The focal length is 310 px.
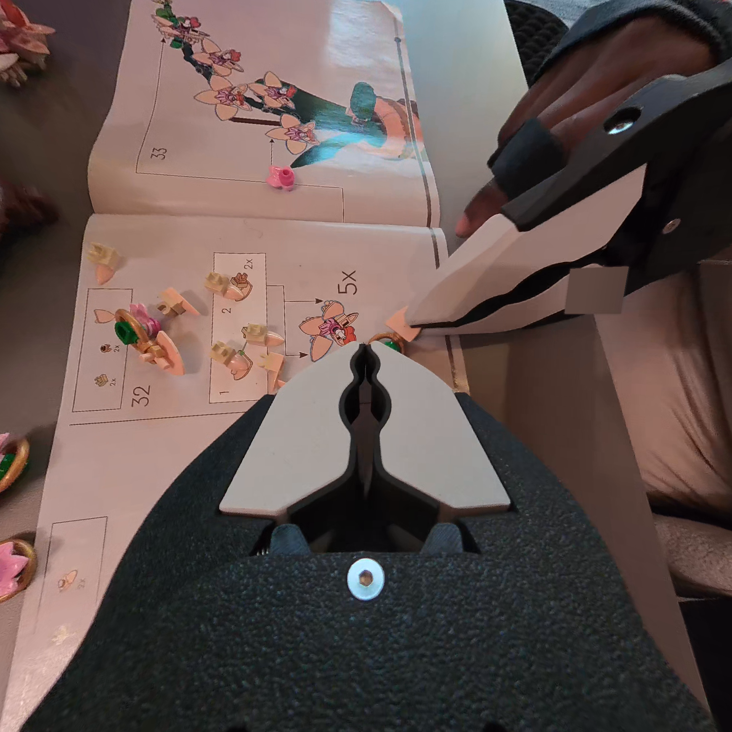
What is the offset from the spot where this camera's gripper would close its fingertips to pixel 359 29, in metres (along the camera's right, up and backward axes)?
(-0.005, 0.229, -0.073)

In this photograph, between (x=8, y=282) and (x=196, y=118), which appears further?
(x=196, y=118)

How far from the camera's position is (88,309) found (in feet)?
0.446

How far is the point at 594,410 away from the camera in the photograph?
16.3 cm

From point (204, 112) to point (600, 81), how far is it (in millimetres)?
193

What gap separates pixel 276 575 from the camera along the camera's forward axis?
0.165 feet

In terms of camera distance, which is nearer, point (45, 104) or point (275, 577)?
point (275, 577)

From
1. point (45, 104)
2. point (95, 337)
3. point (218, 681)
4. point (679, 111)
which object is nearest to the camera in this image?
point (218, 681)

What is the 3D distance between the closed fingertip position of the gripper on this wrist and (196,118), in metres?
0.164

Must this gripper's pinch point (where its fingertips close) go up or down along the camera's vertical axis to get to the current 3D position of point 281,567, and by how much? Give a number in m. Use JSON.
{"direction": "down", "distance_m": 0.042}

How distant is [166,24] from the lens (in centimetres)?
18.9

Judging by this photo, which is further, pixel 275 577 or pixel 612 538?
pixel 612 538

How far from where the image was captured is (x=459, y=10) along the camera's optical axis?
0.796ft

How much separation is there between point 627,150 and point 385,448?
0.369 feet

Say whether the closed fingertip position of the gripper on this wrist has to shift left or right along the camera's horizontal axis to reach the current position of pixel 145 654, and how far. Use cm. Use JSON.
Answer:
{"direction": "left", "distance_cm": 3.1}

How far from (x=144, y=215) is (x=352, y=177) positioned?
11.1cm

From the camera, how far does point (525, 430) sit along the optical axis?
0.505 ft

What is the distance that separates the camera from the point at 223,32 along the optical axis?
19.5 centimetres

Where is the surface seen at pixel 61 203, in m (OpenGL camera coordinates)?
(-0.146, 0.078, -0.147)

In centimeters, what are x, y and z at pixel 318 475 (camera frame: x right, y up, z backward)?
(-1.1, -2.5, -7.1)

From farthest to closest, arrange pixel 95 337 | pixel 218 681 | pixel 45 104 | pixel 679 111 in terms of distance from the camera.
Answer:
pixel 45 104, pixel 95 337, pixel 679 111, pixel 218 681

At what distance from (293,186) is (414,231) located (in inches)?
2.84

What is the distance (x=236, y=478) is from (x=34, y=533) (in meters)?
0.106

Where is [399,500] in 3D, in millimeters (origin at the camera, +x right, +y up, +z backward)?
(8, -31, -70)

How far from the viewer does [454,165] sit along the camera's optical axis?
0.644 ft

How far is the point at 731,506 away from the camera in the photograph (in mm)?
215

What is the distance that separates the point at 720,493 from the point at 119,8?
0.505 metres
